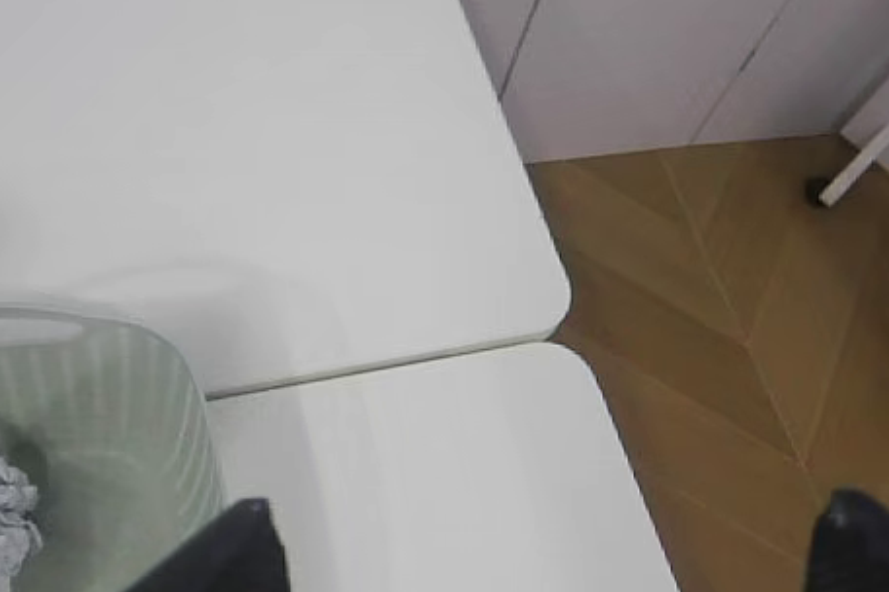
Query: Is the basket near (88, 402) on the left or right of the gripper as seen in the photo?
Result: left
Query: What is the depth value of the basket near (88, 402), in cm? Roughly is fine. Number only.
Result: 40
